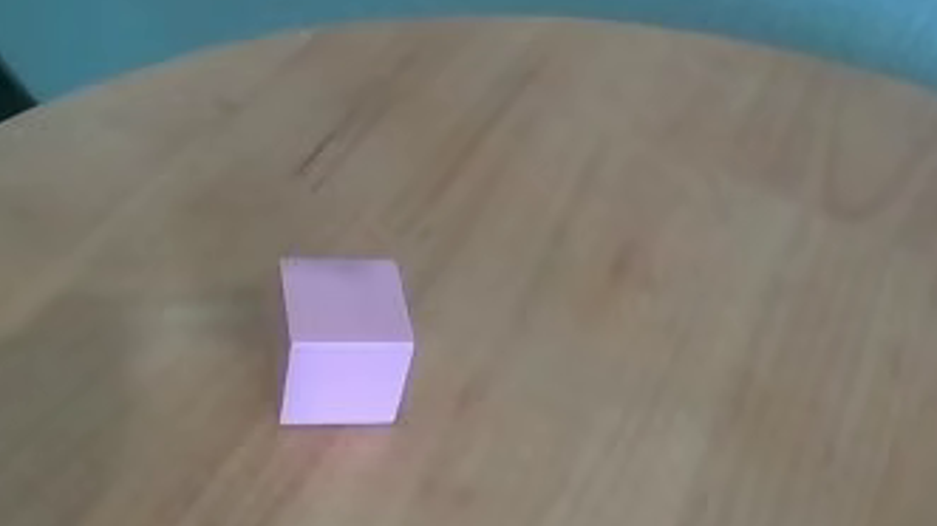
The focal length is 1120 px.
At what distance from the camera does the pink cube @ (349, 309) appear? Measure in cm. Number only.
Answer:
27.2
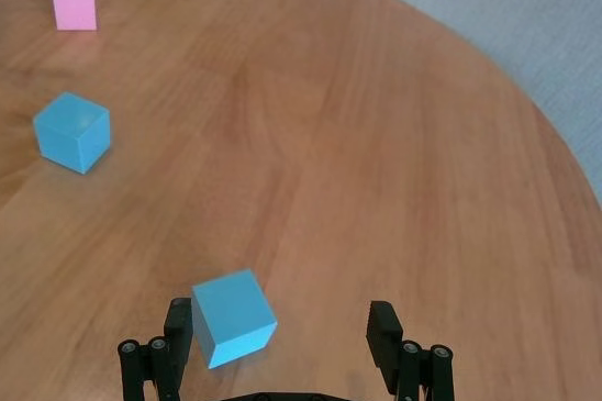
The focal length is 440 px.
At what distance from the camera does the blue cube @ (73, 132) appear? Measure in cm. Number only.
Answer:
24.2
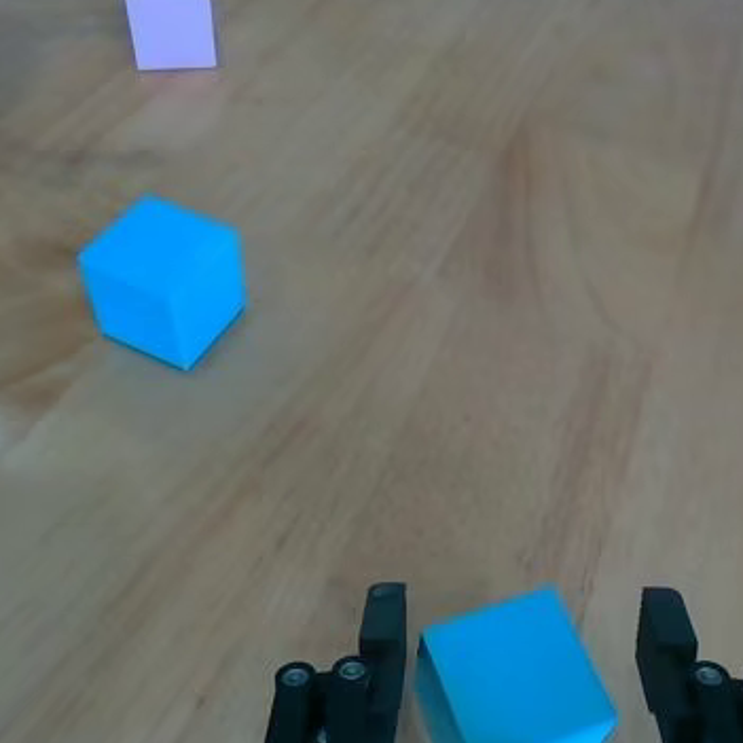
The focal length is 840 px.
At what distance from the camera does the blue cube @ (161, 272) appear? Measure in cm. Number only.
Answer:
22.0
